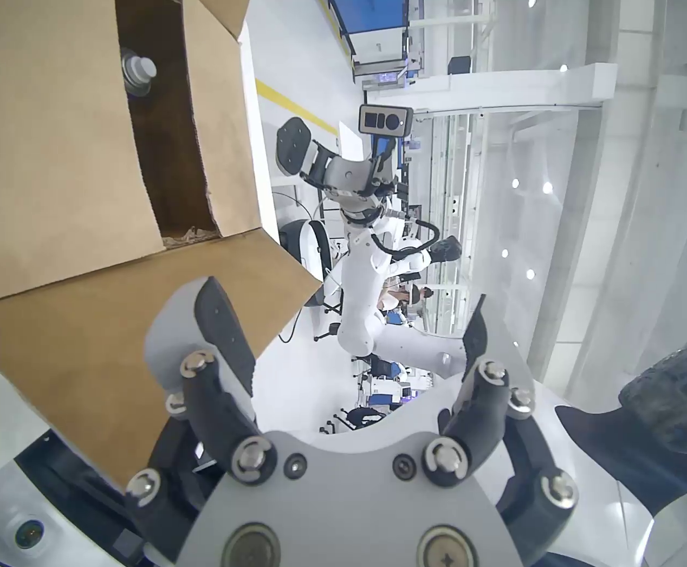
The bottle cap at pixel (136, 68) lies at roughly 0.23 metres from the camera.
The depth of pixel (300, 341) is 2.65 metres.
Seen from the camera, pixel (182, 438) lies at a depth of 0.08 metres.
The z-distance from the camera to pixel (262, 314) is 0.25 metres.
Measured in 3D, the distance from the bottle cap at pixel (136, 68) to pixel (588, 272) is 6.26 metres.
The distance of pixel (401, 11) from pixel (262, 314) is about 4.75 metres.
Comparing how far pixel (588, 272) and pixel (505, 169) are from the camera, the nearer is pixel (588, 272).
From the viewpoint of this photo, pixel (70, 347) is 0.13 metres away.
